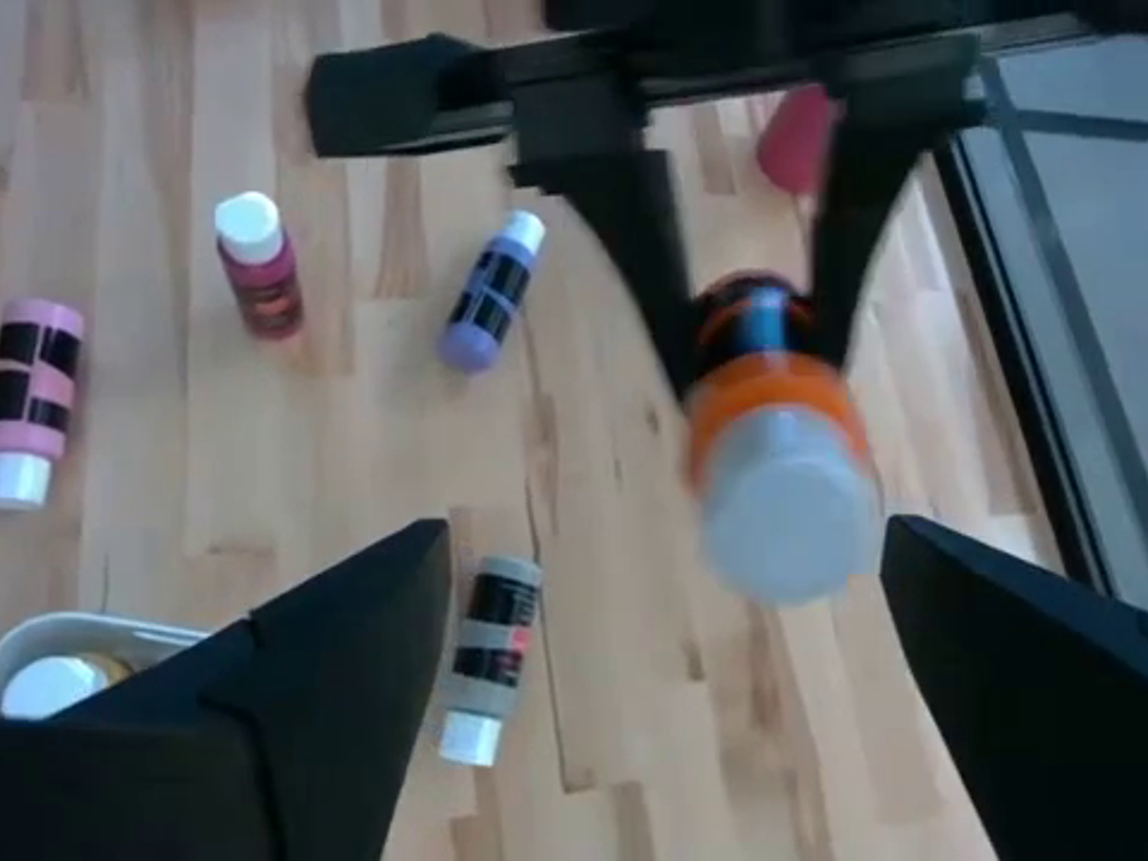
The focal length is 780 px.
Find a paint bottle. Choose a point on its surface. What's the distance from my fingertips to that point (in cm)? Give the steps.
Where the fingertips would meet: pixel (689, 556), depth ≈ 10.9 cm
Paint bottle: pixel (29, 393), depth ≈ 36.3 cm
Ahead = object depth − fingertip depth = 36.3 − 10.9 = 25.4 cm
Right of the fingertips ≈ -28.5 cm
Down from the fingertips ≈ -3.3 cm
Distance = √(ahead² + right² + down²) = √(25.4² + (-28.5)² + (-3.3)²) = 38.3 cm
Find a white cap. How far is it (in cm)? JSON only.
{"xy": [13, 477], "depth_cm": 35.3}
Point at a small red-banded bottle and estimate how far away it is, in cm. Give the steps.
Position in the image: (503, 601)
Edges: (463, 761), (513, 559)
Span in the image = √((513 − 463)² + (761 − 559)²) = 208 px
Physical span ≈ 9.7 cm
Depth = focal length × physical span ÷ span in the image = 780 × 9.7 ÷ 208 = 36.4 cm
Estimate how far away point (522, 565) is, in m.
0.400
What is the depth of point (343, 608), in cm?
7.7
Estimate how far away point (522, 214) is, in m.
0.473
